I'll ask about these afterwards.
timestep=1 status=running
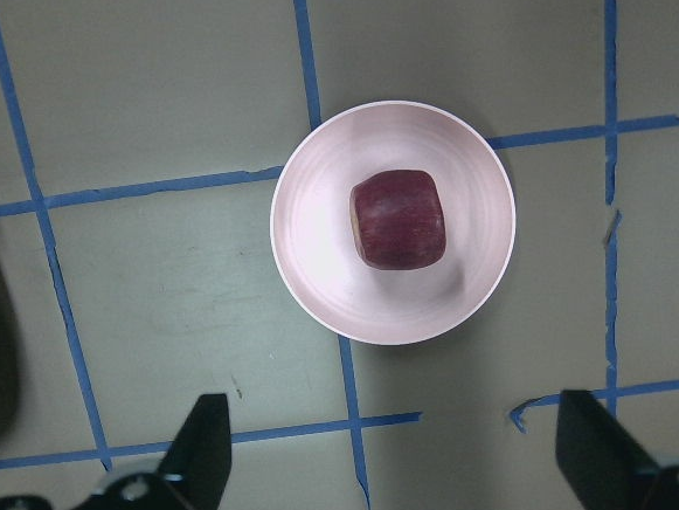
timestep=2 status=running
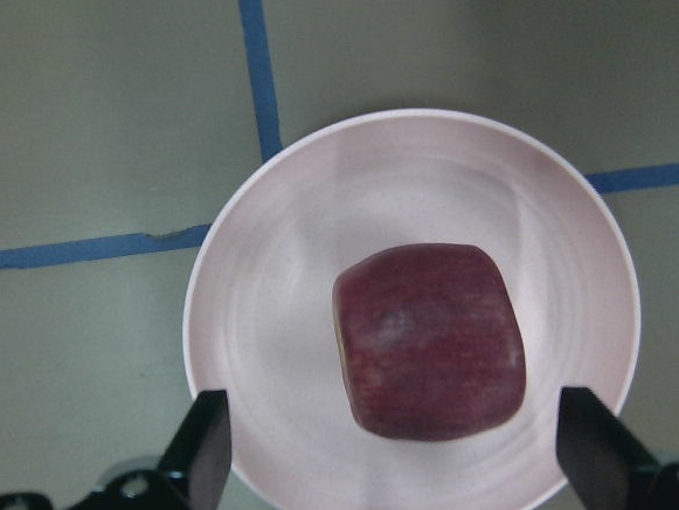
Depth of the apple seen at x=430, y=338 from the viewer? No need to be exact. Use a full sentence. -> Along the camera's viewing axis, the apple seen at x=430, y=338 is 0.17 m out.
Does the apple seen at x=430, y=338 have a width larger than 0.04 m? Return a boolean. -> True
